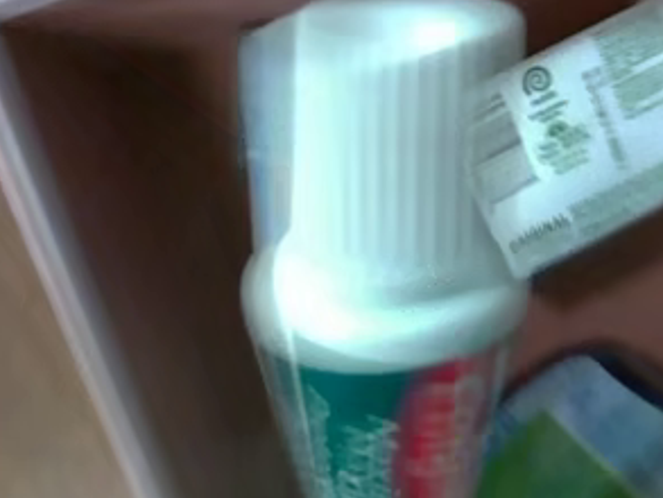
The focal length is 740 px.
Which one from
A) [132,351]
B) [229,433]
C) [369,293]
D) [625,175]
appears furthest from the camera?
[229,433]

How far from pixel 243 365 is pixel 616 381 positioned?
0.352 feet

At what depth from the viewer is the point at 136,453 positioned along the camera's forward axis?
135 mm

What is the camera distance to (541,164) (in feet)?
0.624

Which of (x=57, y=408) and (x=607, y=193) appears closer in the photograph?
(x=607, y=193)

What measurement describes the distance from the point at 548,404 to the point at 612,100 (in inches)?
3.22

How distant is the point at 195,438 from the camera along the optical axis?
0.558 feet

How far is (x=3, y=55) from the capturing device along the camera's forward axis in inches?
5.01

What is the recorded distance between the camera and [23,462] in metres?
0.225

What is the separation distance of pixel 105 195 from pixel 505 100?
101 mm

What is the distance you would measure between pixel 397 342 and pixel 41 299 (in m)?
0.181

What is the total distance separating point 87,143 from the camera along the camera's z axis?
163 mm

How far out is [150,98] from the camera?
0.211 m

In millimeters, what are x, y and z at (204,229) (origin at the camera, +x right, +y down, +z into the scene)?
(-36, -5, 216)

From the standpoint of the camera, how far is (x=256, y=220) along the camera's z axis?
21.8 centimetres

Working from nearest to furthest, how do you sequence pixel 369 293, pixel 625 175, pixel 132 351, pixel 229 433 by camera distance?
pixel 369 293 < pixel 132 351 < pixel 625 175 < pixel 229 433

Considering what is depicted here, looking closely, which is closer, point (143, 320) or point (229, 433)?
point (143, 320)

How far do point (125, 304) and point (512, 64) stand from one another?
122mm

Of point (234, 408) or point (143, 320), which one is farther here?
point (234, 408)

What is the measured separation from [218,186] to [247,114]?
0.88 inches

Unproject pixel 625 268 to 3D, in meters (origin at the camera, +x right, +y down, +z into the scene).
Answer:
(0.092, 0.006, 0.224)

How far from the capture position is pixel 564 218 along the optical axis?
0.628ft

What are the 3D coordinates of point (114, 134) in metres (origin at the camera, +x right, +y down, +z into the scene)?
(-0.055, -0.029, 0.195)
